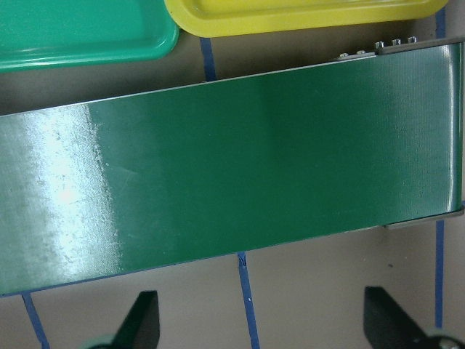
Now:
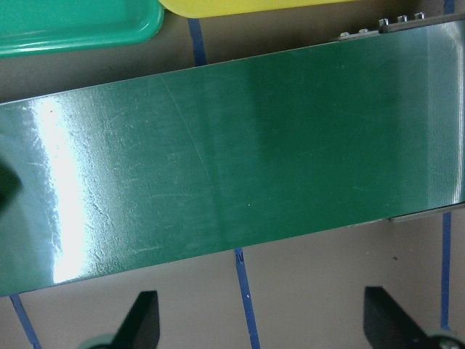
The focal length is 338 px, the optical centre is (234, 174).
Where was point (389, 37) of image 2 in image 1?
[384, 58]
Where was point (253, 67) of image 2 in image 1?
[260, 83]
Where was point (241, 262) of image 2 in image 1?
[244, 267]
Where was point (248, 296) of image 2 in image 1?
[250, 299]
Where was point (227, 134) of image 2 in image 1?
[234, 144]
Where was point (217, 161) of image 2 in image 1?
[225, 169]
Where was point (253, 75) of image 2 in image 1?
[260, 90]
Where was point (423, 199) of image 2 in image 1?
[415, 207]
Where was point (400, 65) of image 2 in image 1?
[394, 83]
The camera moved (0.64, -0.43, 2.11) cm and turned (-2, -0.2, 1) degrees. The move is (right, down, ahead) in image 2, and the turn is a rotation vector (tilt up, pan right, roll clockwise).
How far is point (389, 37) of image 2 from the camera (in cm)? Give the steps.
Same point in image 1: (384, 58)
Lens distortion: small
Corrected for the turn = (384, 58) rotated by (2, 0.2, -1) degrees = (385, 42)
Parallax in y = 42 - 37 = 5 px, too small to triangulate
Estimated depth ~ 24.9 cm
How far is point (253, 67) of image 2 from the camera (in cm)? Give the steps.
Same point in image 1: (260, 83)
Lens distortion: small
Corrected for the turn = (260, 83) rotated by (2, 0.2, -1) degrees = (260, 70)
Parallax in x = 260 - 253 = 7 px, too small to triangulate
Estimated depth ~ 24.8 cm
